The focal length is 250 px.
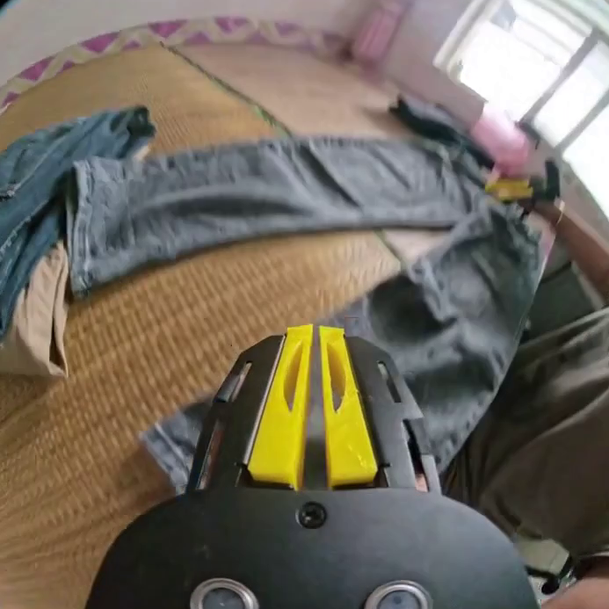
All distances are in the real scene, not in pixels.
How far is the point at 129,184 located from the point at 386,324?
50.1 centimetres

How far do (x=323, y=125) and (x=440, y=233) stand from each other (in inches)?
19.12

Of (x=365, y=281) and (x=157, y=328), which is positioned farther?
(x=365, y=281)

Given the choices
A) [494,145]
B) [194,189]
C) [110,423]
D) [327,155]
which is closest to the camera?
[110,423]

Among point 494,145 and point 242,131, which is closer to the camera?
point 242,131

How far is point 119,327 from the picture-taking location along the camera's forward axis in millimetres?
256

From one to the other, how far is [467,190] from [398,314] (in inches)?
29.18

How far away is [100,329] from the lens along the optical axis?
0.247 meters

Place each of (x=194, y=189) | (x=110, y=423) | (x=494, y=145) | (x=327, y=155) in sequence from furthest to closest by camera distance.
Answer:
(x=494, y=145)
(x=327, y=155)
(x=194, y=189)
(x=110, y=423)

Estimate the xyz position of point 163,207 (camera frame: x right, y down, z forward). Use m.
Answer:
(-0.226, -0.158, 0.348)

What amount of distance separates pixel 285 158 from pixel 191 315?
0.399m

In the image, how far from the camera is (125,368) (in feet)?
0.781

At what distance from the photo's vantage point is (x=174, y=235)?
0.331 m

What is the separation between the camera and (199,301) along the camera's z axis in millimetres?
299

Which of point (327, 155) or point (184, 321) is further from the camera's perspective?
point (327, 155)

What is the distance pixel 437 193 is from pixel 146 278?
2.517 ft

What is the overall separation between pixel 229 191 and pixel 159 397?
1.117 feet

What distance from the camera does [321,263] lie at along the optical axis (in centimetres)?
38.0

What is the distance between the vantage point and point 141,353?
0.824ft

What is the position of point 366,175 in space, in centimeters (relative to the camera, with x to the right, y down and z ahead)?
(15.1, -32.5, 56.6)

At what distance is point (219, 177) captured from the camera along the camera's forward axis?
41.0 cm

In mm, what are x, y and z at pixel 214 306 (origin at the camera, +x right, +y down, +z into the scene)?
(-113, 1, 301)

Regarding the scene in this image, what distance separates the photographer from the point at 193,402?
24.5 cm
